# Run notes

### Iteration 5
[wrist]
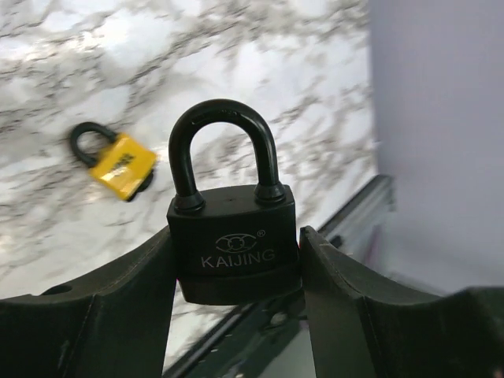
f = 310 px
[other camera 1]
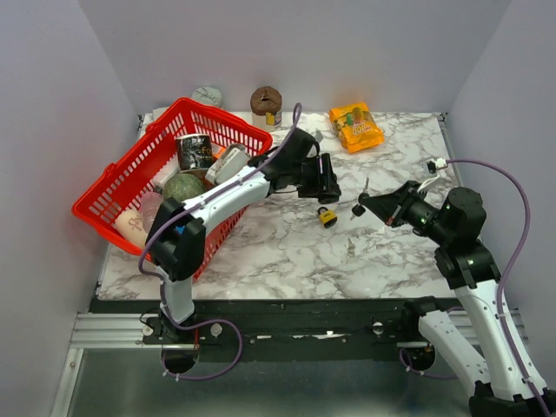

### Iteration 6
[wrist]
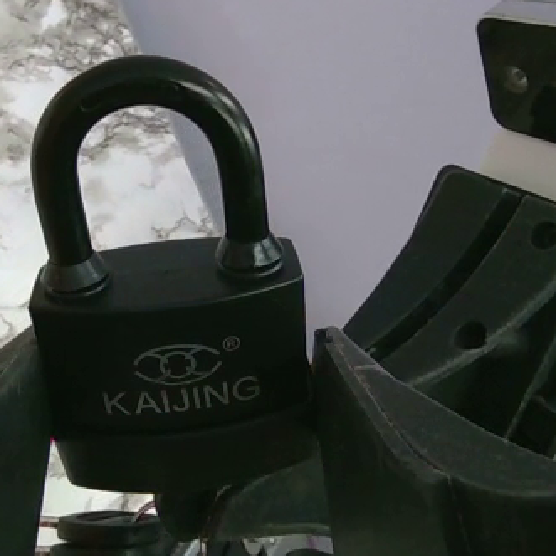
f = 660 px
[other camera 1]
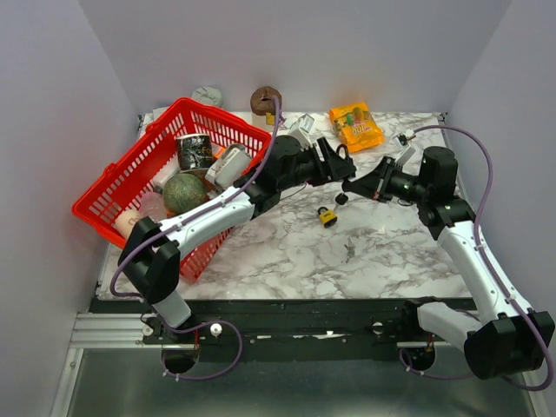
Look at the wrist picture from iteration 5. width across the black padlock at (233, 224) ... 5.1 cm
